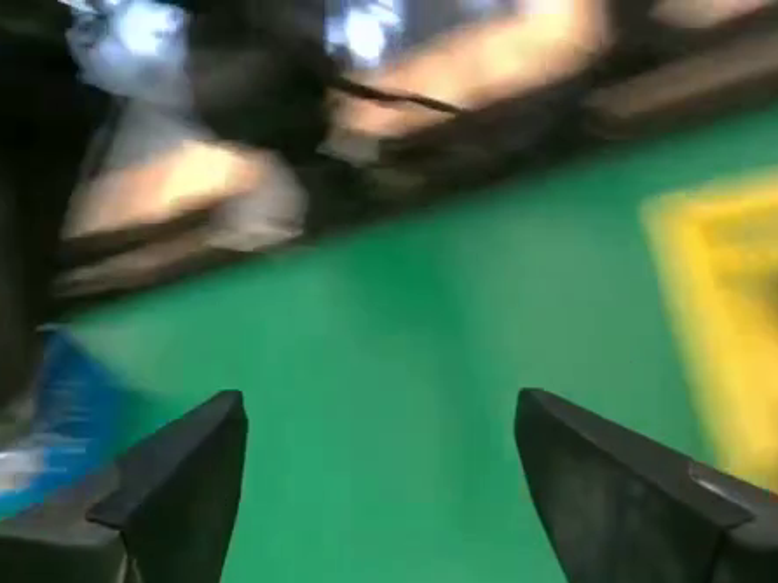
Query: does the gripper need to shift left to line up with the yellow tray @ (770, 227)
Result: No
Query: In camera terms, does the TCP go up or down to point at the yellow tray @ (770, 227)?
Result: Up
